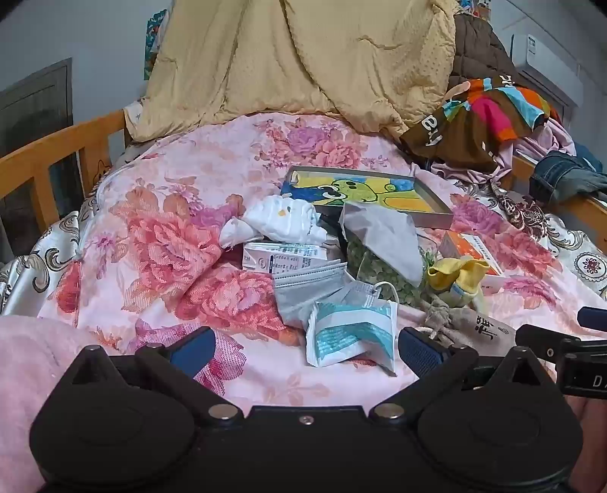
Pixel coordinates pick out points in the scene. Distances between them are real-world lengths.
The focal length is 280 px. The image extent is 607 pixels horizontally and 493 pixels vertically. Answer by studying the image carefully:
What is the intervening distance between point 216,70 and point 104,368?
1.100 meters

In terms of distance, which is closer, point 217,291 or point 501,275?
point 217,291

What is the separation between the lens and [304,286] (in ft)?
0.979

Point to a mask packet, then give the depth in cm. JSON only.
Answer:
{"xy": [351, 335], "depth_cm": 23.4}

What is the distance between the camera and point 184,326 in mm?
235

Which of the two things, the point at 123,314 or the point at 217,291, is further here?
the point at 217,291

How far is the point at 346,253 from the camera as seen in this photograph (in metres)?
0.450

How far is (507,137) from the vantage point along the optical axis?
1.922 feet

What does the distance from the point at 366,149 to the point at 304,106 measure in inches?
9.79

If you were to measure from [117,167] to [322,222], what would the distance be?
490 mm

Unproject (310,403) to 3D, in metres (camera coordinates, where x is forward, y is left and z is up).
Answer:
(0.193, -0.002, -0.106)

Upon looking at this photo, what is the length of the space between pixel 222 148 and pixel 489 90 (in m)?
0.834

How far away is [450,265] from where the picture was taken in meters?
0.328

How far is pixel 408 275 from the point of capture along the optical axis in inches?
13.01

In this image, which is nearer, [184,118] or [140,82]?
[184,118]

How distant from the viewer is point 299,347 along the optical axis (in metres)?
0.243

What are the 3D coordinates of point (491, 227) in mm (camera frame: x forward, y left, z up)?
(528, -406, 74)

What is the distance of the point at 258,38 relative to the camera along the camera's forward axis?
0.795m
